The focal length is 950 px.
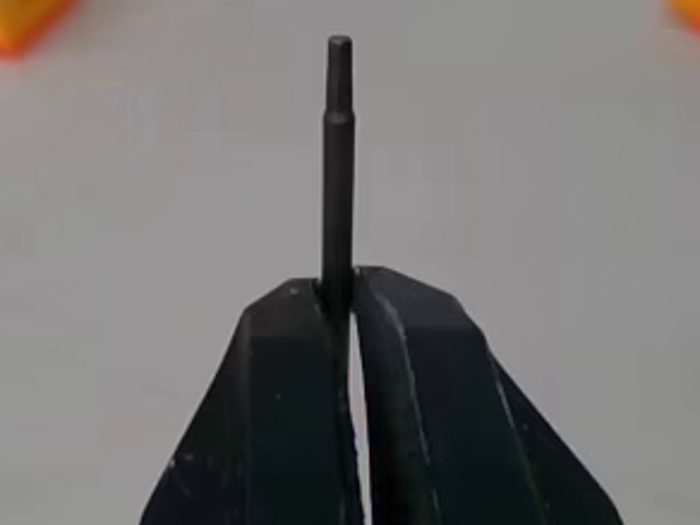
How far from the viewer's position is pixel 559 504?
2.71 inches

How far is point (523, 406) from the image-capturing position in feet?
0.24

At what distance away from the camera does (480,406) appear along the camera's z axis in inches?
2.89

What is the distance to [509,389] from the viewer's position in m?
0.07

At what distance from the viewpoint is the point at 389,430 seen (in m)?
0.07

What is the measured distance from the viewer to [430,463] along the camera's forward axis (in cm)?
6.9
